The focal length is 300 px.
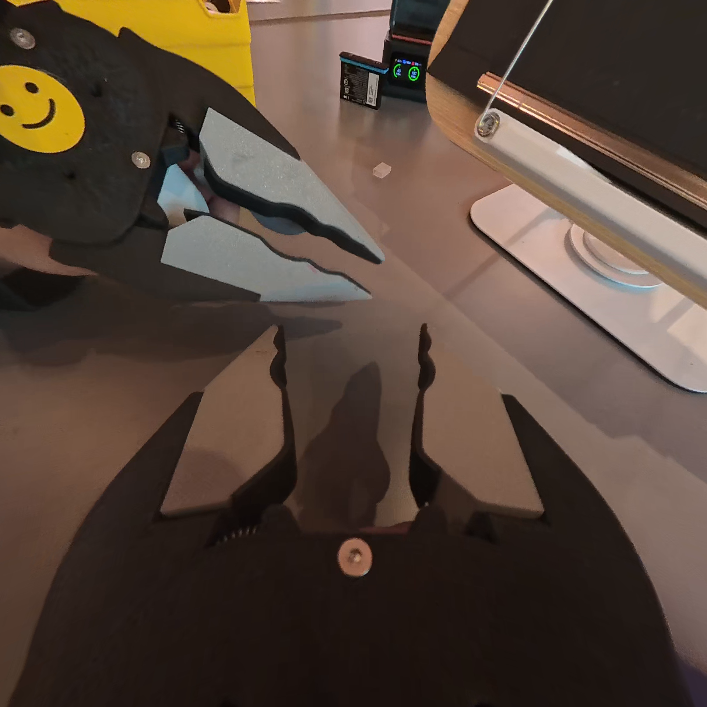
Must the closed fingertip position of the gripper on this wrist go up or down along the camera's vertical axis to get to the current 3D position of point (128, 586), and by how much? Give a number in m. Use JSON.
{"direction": "down", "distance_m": 0.053}

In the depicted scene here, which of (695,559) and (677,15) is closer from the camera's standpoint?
(677,15)

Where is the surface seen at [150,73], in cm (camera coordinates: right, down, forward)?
(-7.4, -10.3, 10.9)

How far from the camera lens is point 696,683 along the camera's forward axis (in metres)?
0.13

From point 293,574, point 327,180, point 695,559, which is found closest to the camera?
point 293,574

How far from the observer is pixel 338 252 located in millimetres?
237

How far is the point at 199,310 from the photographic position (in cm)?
20.0

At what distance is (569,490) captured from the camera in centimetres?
6.4

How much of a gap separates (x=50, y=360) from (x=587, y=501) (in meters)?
0.26

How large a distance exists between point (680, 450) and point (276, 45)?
629 millimetres

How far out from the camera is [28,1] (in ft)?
0.64

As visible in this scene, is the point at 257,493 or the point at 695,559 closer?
the point at 257,493

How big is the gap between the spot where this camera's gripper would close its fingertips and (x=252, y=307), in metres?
0.09

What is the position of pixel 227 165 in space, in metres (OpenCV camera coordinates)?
(-0.053, -0.079, 0.125)

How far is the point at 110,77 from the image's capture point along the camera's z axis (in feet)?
0.34

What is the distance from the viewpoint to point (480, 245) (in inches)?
10.06

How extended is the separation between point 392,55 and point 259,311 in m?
0.36

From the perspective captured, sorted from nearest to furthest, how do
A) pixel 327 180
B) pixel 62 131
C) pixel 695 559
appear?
pixel 62 131 < pixel 695 559 < pixel 327 180

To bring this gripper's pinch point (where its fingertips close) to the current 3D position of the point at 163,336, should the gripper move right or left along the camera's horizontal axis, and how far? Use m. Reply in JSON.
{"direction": "left", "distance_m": 0.120}

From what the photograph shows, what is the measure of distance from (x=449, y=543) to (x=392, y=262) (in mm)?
214

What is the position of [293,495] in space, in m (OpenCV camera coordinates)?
(-0.031, 0.072, 0.152)

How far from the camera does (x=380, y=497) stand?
0.506 feet

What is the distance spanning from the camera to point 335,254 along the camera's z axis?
0.774 ft

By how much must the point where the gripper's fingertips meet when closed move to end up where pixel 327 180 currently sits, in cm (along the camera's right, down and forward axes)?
(-2.4, -15.0, 12.9)

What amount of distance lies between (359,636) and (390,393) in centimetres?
14.4

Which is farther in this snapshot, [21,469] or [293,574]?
[21,469]

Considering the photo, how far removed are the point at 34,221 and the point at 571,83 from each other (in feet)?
0.80
